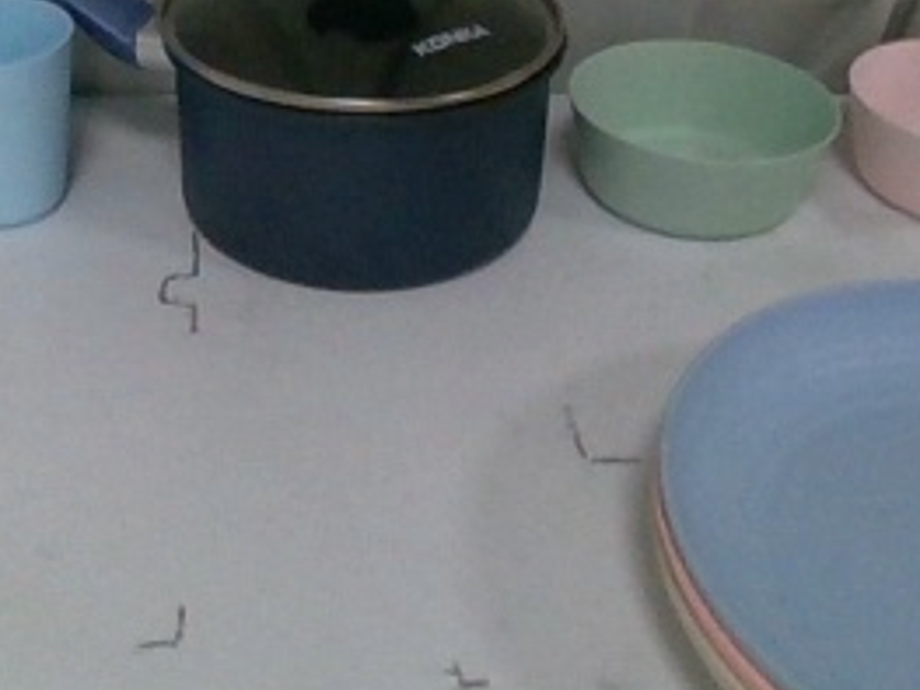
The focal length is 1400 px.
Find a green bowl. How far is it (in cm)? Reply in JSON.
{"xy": [680, 106], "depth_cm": 67.3}
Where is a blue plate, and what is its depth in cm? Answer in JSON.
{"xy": [858, 446], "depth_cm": 46.6}
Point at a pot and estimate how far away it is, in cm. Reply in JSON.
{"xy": [369, 166], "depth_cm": 53.2}
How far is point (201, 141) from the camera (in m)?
0.566
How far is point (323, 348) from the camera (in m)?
0.539
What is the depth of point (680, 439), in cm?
43.5
